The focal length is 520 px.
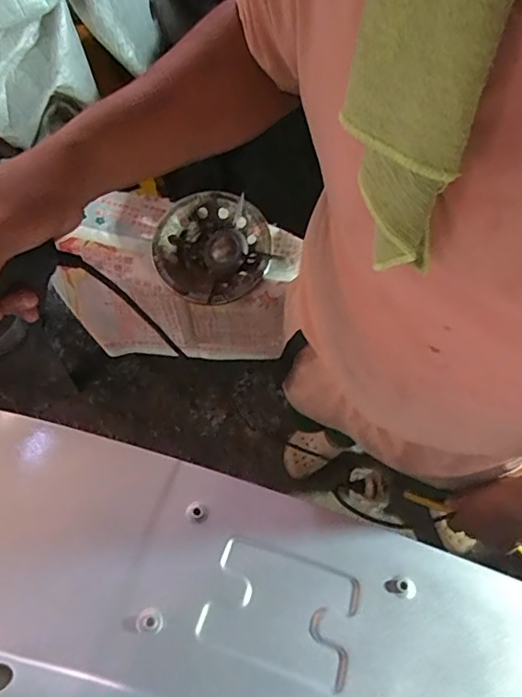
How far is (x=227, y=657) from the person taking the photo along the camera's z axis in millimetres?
470

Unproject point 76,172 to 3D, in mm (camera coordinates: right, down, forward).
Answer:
(-127, -121, 358)

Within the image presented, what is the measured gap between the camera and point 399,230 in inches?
10.03

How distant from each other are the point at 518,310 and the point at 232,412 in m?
1.229

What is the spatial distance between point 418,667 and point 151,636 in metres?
0.252

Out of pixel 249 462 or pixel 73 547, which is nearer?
pixel 73 547

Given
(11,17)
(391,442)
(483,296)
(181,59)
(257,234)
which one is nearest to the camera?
(483,296)

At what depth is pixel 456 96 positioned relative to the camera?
0.210 meters

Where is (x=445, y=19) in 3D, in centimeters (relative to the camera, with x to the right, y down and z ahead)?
(7.1, -12.6, 20.0)

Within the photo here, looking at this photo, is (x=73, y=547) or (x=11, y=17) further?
(x=11, y=17)

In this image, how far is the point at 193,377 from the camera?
1.545m

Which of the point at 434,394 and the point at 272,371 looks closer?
the point at 434,394

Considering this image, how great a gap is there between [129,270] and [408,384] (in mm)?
648

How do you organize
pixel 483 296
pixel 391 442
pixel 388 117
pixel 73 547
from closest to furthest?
pixel 388 117, pixel 483 296, pixel 73 547, pixel 391 442

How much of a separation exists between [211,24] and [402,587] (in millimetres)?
551

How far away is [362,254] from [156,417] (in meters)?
1.233

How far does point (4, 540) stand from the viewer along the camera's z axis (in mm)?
532

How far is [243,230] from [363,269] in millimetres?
593

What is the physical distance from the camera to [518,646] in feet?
1.719

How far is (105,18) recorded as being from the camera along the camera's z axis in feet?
4.251

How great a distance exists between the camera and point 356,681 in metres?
0.474

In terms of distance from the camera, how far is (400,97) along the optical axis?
0.226 m

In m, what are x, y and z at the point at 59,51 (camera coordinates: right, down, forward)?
(-0.516, -0.758, 1.331)
